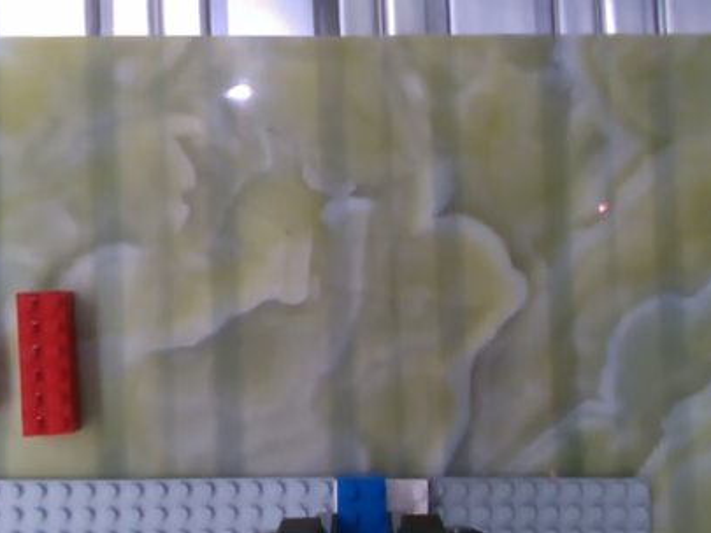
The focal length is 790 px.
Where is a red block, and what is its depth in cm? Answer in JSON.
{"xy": [44, 307], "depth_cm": 26.4}
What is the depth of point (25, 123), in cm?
27.6
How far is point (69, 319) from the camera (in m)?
0.267
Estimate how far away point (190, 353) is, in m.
0.276
